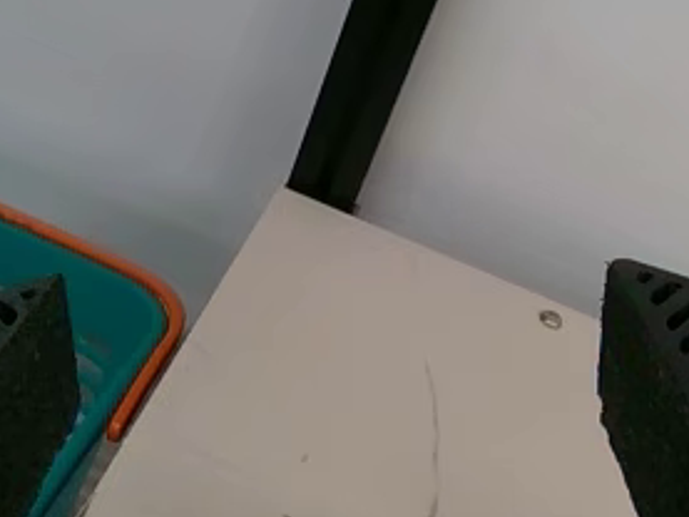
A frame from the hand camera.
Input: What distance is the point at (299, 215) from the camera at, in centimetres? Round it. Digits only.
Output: 53
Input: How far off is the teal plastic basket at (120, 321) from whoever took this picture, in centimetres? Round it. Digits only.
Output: 53
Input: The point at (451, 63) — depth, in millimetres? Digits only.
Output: 540
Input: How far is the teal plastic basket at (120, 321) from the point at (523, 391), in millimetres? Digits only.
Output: 216
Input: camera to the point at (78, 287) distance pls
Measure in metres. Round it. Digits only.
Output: 0.52
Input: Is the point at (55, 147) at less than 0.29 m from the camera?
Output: no
